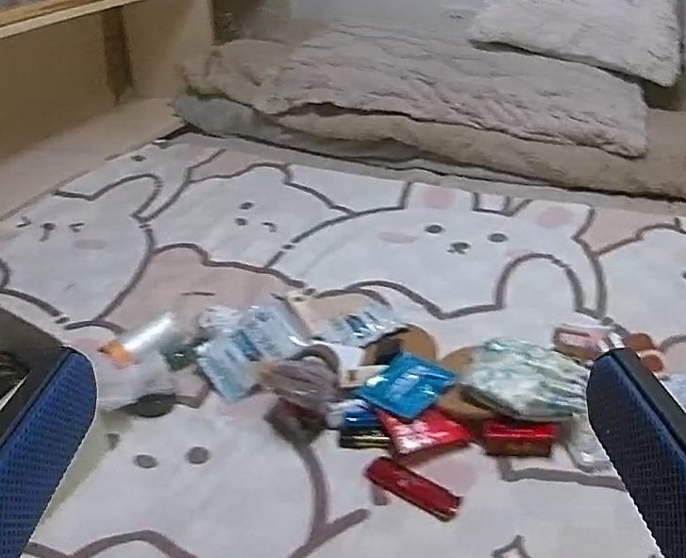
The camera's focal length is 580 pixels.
- Point (73,515) or point (467,198): which one is farther away from the camera?
= point (467,198)
- depth of point (660,63)
[m] Just the number.
= 0.847
- Taking depth into account, what's the distance between point (660,63) and point (467,198), in m? Just the number.
= 0.441
- Compare point (364,292) with point (415,355): which one is closer to the camera?
= point (415,355)
- Now determine: point (612,181) or point (341,539), which is farther from the camera?
= point (612,181)
